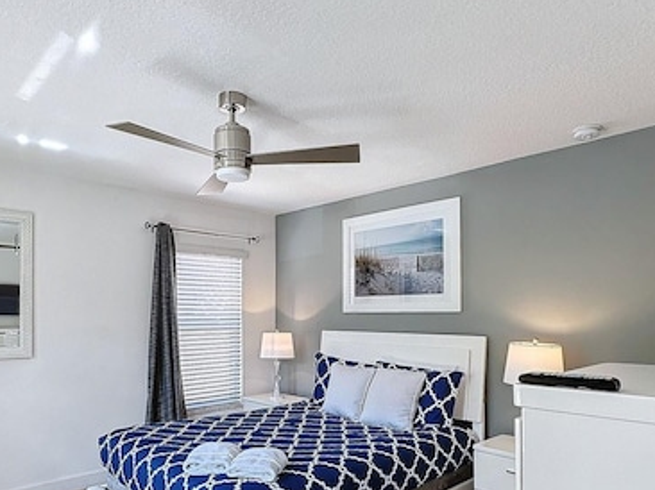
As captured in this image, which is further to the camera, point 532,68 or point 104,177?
point 104,177

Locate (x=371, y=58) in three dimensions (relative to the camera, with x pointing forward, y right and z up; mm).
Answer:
(2228, 178, 785)

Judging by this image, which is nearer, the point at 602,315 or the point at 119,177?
the point at 602,315

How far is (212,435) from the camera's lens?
9.82 ft

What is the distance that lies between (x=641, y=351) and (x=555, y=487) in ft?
7.16

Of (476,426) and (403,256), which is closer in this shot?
(476,426)

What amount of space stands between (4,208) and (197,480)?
260 centimetres

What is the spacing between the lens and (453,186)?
13.3 ft

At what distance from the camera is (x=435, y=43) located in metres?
2.13

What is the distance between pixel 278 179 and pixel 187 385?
7.00 feet

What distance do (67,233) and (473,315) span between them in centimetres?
329

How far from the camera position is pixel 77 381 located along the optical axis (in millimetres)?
3693

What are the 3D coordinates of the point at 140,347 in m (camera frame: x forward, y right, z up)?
(4.12, -1.68, -0.93)

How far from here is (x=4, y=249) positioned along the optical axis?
11.3 feet

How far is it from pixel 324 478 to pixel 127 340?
2.48 metres

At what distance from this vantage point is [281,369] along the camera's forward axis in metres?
5.20

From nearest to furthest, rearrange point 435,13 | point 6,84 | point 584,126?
1. point 435,13
2. point 6,84
3. point 584,126

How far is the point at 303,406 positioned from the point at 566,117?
2815 mm

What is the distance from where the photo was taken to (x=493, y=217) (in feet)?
12.5

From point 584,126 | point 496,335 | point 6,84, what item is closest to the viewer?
point 6,84

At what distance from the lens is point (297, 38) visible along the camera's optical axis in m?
2.04

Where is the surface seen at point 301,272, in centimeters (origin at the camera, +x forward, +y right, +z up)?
(516, -29, -33)

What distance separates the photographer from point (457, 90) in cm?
256
